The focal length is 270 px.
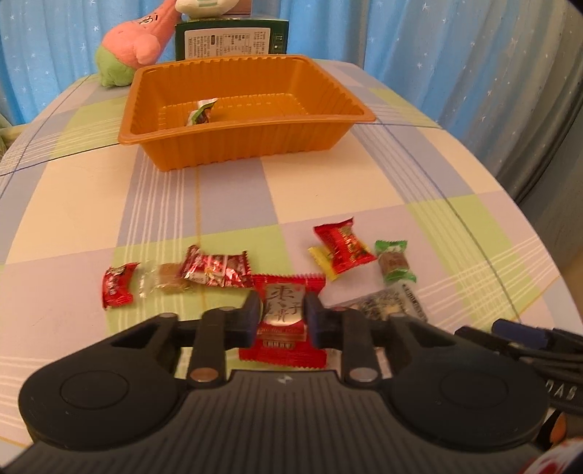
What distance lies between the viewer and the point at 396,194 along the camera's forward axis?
0.956ft

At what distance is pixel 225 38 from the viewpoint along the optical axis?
37.9 centimetres

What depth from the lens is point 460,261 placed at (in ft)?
0.778

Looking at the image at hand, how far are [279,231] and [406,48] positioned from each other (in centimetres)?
82.9

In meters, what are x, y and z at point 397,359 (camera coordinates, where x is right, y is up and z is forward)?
(0.036, -0.041, 0.074)

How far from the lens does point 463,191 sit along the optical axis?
0.319 meters

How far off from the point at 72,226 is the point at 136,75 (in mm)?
225

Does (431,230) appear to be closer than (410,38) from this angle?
Yes

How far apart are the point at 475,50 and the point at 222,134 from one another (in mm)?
976

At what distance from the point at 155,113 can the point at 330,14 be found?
646mm

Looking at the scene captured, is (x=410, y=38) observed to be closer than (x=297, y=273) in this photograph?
No

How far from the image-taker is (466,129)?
87.3 centimetres

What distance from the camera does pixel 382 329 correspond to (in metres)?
0.092

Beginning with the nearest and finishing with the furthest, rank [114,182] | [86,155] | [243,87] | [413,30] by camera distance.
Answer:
[114,182]
[86,155]
[243,87]
[413,30]

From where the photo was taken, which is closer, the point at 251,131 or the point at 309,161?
the point at 251,131

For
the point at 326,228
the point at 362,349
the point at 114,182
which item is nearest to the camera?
the point at 362,349

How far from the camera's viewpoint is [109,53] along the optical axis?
1.189 feet

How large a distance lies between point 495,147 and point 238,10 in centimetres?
105.9

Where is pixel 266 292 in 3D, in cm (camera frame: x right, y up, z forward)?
(-0.9, -3.3, 14.2)

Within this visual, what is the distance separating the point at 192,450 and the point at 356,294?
18.4 centimetres

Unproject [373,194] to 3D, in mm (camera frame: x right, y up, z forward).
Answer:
(98, 40, 286)

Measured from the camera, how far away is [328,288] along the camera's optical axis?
206 millimetres

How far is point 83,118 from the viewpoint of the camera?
0.337m
